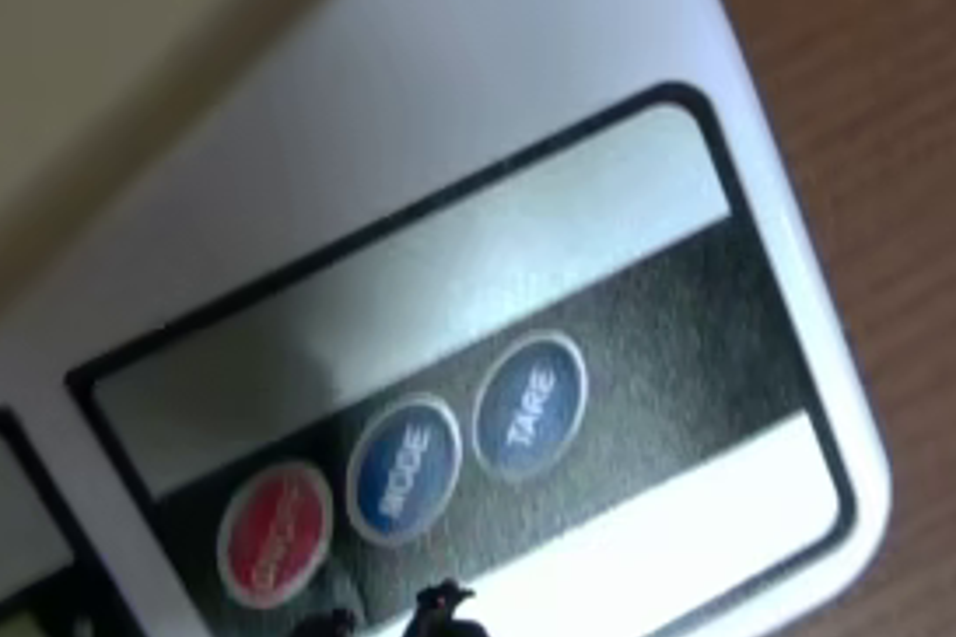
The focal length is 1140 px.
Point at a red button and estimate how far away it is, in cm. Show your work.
Location: (274, 526)
Opposite edges: (218, 535), (327, 535)
Size in pixels = 327 - 218 = 109 px
True size ~ 1.1 cm
Depth = focal length * true size / size in pixels = 1140 * 1.1 / 109 = 11.5 cm
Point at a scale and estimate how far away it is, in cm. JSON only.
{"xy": [432, 344], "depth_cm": 11.2}
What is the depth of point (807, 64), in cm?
13.5
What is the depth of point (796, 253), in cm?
11.7
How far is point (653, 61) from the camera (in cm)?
11.1
